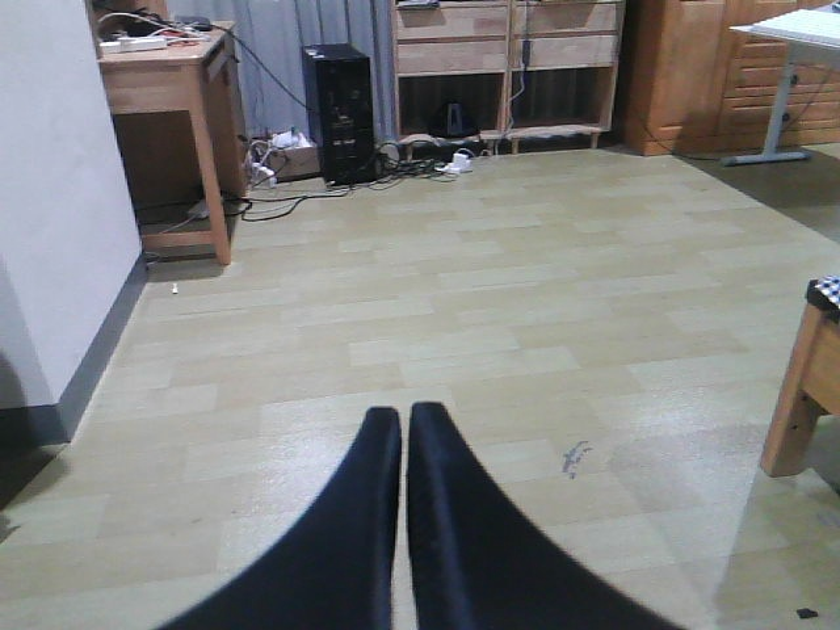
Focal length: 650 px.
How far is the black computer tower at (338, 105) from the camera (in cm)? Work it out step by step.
Real span ≈ 66.0 cm
Endpoints: (334, 44), (344, 185)
Span in the image = √((344 − 334)² + (185 − 44)²) = 141 px
Depth = focal length × real span ÷ span in the image = 650 × 66.0 ÷ 141 = 304.3 cm
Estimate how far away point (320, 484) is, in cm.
135.8
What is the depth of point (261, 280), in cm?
224.9
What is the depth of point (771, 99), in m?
3.447
